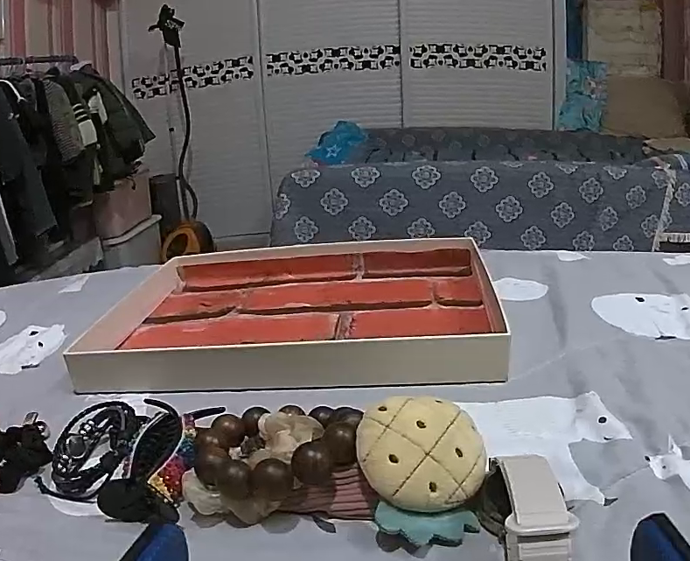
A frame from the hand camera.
Tell me whether the spot at (481, 212) is closer to the camera than the spot at (519, 33). yes
For this image, determine the depth of the spot at (8, 101). (in centimetres) 171cm
If I'm looking through this camera, how far away is the spot at (249, 354), in centimetres? 35cm
Of the spot at (556, 66) and the spot at (352, 154), which is a longer way from the camera? the spot at (556, 66)
Tell me how far into the scene the spot at (310, 309) sits, measured from the camera. (in centimetres) 49cm
